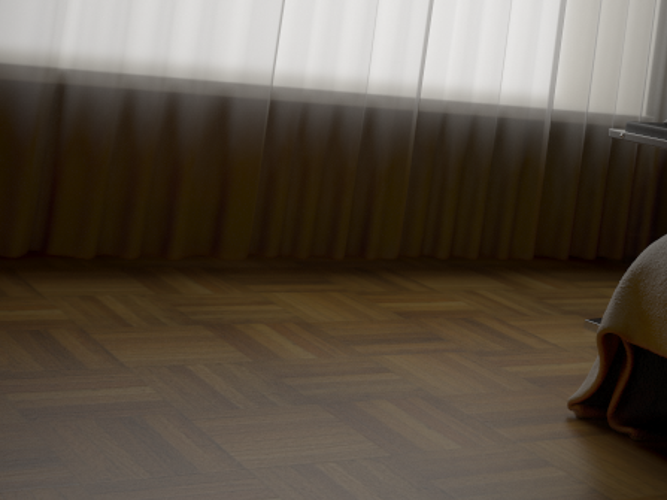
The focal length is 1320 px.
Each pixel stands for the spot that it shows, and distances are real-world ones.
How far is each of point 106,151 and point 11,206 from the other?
0.81 ft

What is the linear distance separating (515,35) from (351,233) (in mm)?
748

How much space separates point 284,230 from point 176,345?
827 millimetres

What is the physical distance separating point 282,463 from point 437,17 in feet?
5.79

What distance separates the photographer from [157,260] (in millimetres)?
3479

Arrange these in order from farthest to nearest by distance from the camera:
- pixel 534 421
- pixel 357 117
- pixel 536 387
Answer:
1. pixel 357 117
2. pixel 536 387
3. pixel 534 421

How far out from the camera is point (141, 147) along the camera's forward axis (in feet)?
10.6

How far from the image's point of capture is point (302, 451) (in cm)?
222

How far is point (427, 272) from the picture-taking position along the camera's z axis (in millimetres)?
3730

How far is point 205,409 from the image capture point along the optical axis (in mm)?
2368

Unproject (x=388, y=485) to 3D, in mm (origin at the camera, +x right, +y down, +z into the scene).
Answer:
(87, 355, 2112)

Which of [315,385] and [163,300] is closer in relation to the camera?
[315,385]

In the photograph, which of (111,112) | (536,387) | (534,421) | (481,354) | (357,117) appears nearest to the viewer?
(534,421)

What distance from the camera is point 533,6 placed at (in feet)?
12.1

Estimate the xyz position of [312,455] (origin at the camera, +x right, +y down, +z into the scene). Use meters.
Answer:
(-0.03, 0.32, 2.20)

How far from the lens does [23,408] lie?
2.27 metres

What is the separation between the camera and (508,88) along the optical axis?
377 centimetres

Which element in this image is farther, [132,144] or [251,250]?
[251,250]

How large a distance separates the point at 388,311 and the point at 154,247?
0.61 meters

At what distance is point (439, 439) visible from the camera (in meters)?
2.35

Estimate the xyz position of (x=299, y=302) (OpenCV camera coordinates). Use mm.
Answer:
(-79, 119, 3212)

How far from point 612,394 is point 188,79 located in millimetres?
1320

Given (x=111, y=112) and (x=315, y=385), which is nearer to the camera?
(x=315, y=385)
